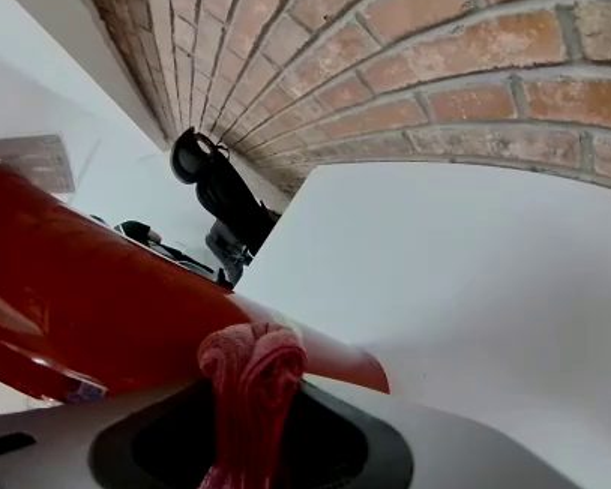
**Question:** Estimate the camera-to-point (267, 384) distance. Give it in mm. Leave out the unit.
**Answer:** 82

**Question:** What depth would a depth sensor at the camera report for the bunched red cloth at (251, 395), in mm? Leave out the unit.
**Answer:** 78

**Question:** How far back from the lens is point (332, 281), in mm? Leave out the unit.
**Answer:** 385

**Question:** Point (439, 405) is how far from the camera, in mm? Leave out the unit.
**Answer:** 185

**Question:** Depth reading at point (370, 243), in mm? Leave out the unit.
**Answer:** 369

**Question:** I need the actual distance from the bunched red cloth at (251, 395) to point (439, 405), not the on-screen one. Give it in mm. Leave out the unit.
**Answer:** 213

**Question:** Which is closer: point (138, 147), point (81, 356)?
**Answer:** point (81, 356)

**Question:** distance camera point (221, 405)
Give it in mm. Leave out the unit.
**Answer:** 75

